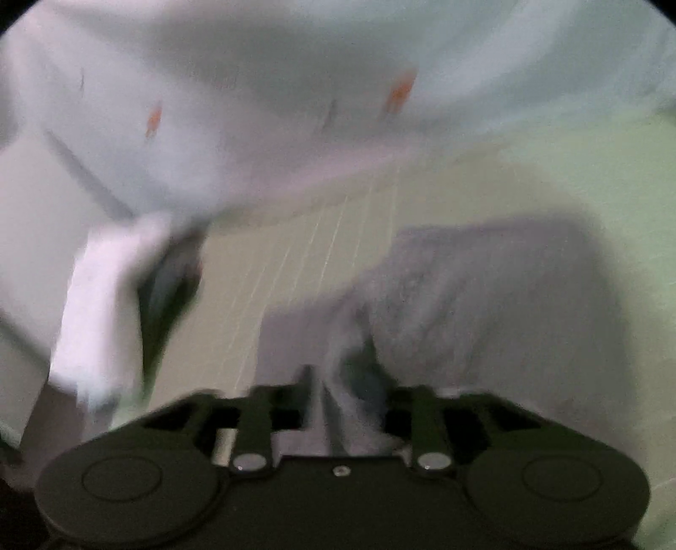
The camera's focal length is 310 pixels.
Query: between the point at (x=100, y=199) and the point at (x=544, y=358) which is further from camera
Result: point at (x=100, y=199)
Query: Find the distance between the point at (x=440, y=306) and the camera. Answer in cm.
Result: 24.5
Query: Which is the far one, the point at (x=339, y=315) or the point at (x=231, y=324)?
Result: point at (x=231, y=324)
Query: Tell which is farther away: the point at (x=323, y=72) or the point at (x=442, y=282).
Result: point at (x=323, y=72)
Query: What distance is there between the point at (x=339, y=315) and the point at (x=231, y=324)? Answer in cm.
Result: 14.7
